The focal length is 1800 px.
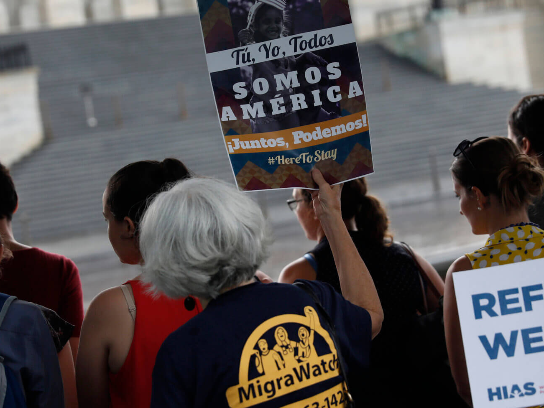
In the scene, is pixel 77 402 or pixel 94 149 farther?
pixel 94 149

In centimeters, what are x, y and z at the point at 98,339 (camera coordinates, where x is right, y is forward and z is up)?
(-46, 479, -36)

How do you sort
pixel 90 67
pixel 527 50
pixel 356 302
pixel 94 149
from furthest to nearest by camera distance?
pixel 527 50
pixel 90 67
pixel 94 149
pixel 356 302

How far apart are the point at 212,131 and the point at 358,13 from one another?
24015 mm

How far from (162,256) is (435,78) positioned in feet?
162

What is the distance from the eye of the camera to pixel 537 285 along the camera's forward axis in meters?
4.73

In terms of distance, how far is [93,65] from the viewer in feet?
173

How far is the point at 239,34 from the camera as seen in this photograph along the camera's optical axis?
17.3 ft

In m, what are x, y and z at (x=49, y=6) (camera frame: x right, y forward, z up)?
(-8.21, 66.53, 7.29)

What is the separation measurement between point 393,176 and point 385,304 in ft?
107

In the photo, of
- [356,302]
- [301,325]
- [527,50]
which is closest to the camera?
[301,325]

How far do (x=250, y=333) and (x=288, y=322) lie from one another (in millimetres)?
123

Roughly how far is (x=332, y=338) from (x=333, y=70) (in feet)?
4.07

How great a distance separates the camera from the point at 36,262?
23.3ft

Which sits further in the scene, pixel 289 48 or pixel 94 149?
pixel 94 149

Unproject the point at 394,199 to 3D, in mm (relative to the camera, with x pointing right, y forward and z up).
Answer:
(2466, 36191, 88)

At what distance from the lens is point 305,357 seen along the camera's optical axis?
161 inches

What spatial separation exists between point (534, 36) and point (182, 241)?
65.0m

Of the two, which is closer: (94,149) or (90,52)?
(94,149)

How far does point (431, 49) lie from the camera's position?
2144 inches

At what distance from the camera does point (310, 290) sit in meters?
4.30

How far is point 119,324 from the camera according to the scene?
4.79 meters

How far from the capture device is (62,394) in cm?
479
